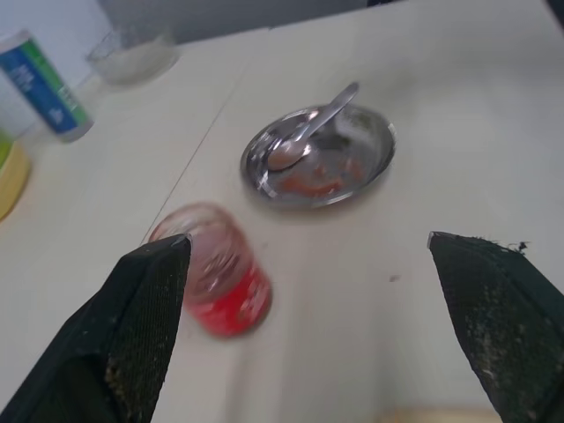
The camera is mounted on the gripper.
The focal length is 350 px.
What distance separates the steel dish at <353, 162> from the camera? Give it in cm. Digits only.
31.7
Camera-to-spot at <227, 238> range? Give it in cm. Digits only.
19.7
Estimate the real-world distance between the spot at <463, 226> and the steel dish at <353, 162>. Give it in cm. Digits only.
10.9
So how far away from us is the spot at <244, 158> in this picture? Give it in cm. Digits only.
33.1
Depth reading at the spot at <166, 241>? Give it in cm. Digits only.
9.4
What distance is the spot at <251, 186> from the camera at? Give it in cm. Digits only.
30.6
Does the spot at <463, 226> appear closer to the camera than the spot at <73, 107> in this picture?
Yes
